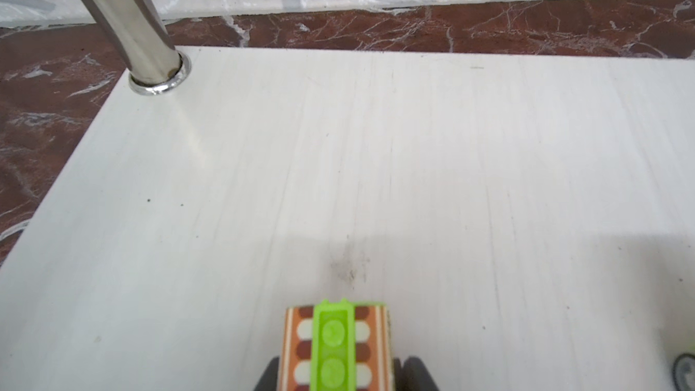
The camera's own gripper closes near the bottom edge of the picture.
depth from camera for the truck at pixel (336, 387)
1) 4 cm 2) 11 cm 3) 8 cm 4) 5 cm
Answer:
3)
